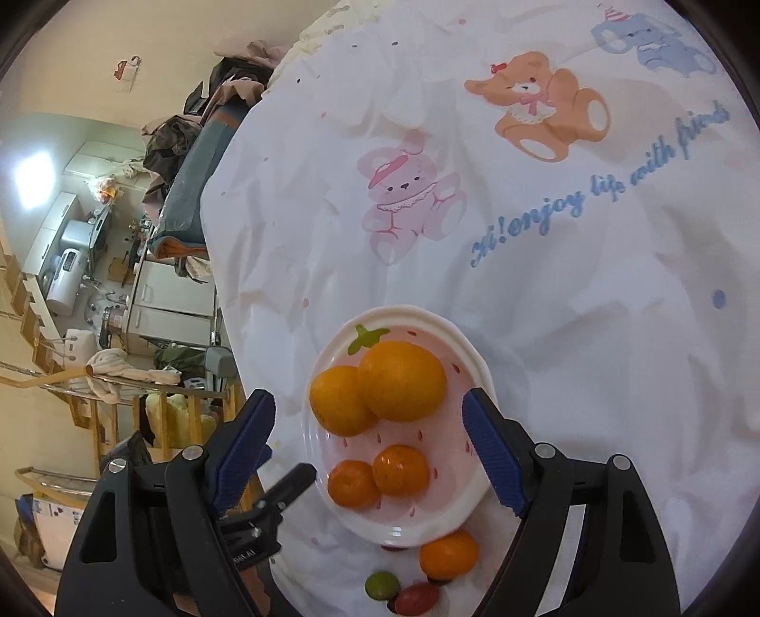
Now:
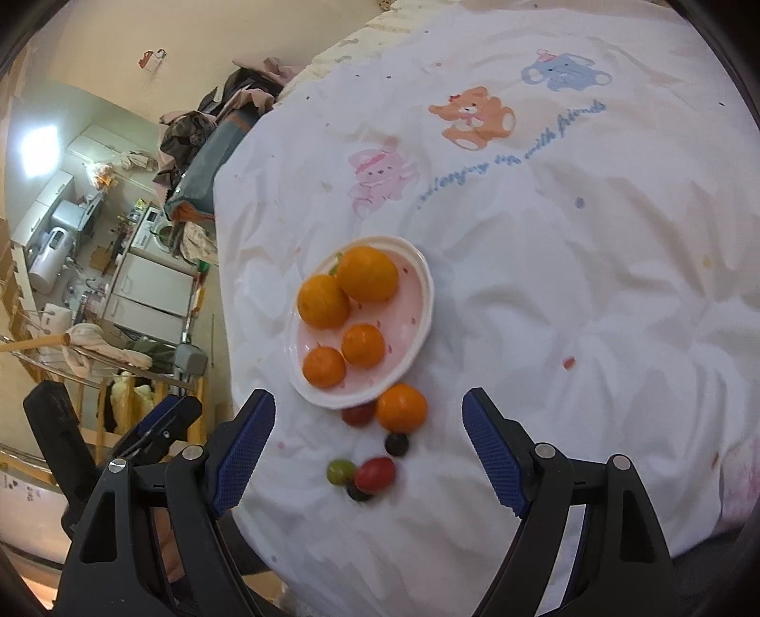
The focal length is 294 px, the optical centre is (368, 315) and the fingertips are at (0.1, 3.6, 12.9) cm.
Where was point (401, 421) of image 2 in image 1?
[446, 572]
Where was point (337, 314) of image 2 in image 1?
[364, 425]
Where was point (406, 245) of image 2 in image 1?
[456, 335]
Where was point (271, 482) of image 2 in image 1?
[308, 574]
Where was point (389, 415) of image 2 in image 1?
[433, 569]
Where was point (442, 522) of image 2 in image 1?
out of view
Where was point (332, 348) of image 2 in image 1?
[362, 462]
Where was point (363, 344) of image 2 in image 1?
[399, 477]
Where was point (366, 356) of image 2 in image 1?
[405, 490]
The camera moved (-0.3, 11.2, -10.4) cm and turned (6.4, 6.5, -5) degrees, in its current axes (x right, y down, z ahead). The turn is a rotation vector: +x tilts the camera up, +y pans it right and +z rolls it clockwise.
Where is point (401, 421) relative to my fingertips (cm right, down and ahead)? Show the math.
Same point in image 1: (446, 572)
Lens distortion: too large to triangulate
Depth by eye: about 22.5 cm
Right of the camera: about 2.6 cm
Down from the camera: about 8.5 cm
Offset = (right, down, depth) - fingertips = (2.6, 8.5, 22.5) - (0.1, 3.6, 12.9) = (2.5, 4.9, 9.6) cm
Between the fingers? no
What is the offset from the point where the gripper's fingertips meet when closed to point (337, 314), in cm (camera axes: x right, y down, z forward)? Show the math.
Same point in image 1: (364, 425)
Lens distortion: small
Without the rotation = (364, 425) rotated by (-6.4, -6.5, 5) degrees = (318, 463)
Parallax in y = 463 - 314 = 149 px
Pixels from centre = 463 - 315 = 148 px
Depth = (focal length * move down - pixels from centre * move ahead) / parallax = (294 * 11.2 - 148 * (-10.4)) / 149 = (3292.8 - (-1539.2)) / 149 = 4832 / 149 = 32.4 cm
Right of the camera = (x - centre x) * depth / focal length = (337 - 368) * 32.4 / 294 = -3.4 cm
Down from the camera = (y - centre y) * depth / focal length = (314 - 315) * 32.4 / 294 = -0.1 cm
Offset = (right, down, depth) - fingertips = (-3.4, -0.1, 32.4) - (0.1, 3.6, 12.9) = (-3.5, -3.7, 19.5) cm
Between the fingers? no
